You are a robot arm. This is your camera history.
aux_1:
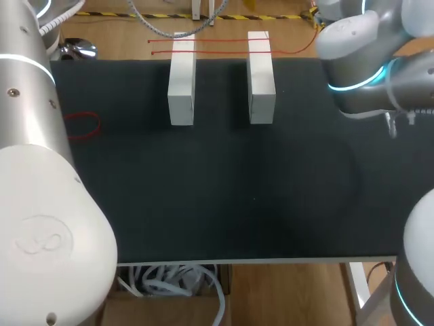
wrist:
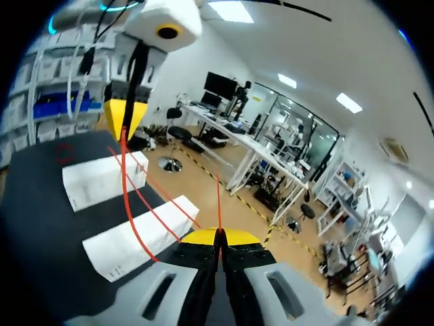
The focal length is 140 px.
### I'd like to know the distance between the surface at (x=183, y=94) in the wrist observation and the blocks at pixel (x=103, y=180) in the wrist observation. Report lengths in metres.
2.23m

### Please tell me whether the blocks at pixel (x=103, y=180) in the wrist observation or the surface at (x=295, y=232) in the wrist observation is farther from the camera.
the surface at (x=295, y=232) in the wrist observation

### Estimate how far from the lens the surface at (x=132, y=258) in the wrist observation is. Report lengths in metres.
0.18m

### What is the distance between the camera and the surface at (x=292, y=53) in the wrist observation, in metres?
1.91m

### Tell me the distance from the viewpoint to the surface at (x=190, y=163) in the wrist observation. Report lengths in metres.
2.22m

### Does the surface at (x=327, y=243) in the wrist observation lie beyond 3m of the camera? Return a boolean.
false

